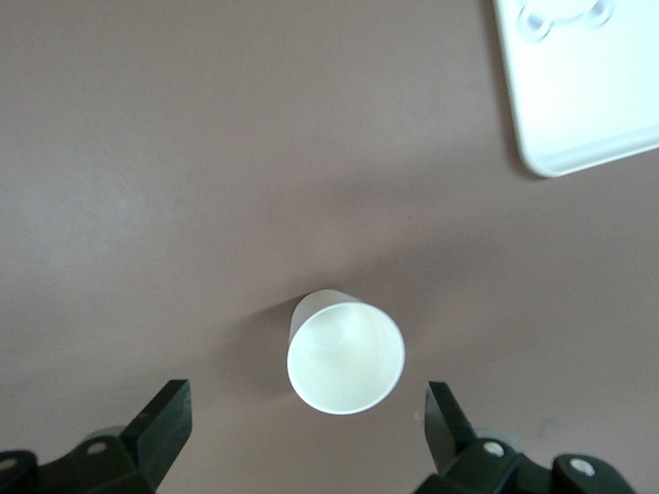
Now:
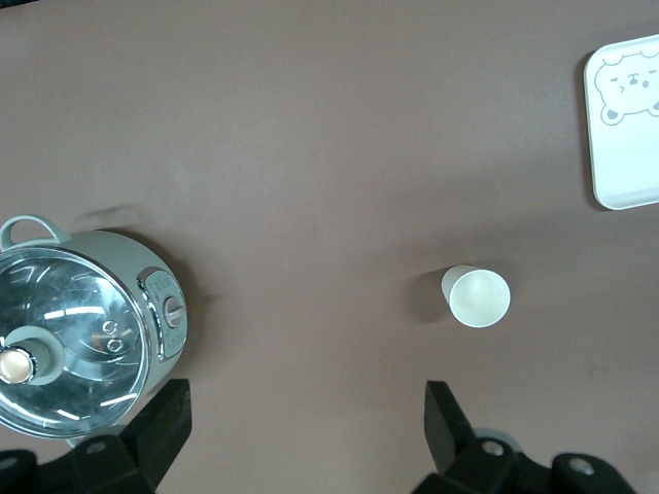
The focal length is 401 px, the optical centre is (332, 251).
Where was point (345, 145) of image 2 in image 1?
[71, 79]
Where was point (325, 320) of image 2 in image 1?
[84, 418]
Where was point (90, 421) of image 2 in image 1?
out of view
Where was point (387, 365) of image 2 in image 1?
[216, 478]
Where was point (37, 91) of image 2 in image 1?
out of view
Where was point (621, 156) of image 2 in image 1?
[554, 91]
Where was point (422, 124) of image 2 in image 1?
[222, 36]
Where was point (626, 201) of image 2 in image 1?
[567, 162]
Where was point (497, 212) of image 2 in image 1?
[374, 192]
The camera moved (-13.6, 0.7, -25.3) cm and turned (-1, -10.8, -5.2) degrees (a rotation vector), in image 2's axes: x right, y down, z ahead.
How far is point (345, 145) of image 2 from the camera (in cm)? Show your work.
Match in image 1: (71, 79)
Lens distortion: small
Corrected for the turn = (71, 79) rotated by (1, 10.8, 5.2) degrees = (181, 69)
Disparity in x = 181 - 345 = -164 px
Pixels from centre = 181 - 332 = -151 px
Depth = (focal length * move right - pixels from centre * move ahead) / disparity = (401 * (-13.6) - (-151) * (-25.3)) / (-164) = (-5453.6 - 3820.3) / (-164) = -9273.9 / (-164) = 56.5 cm
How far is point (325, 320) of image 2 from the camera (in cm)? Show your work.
Match in image 1: (84, 418)
Lens distortion: small
Corrected for the turn = (84, 418) rotated by (1, 10.8, 5.2) degrees = (168, 377)
Disparity in x = 168 - 325 = -157 px
Pixels from centre = 168 - 332 = -164 px
Depth = (focal length * move right - pixels from centre * move ahead) / disparity = (401 * (-13.6) - (-164) * (-25.3)) / (-157) = (-5453.6 - 4149.2) / (-157) = -9602.8 / (-157) = 61.2 cm
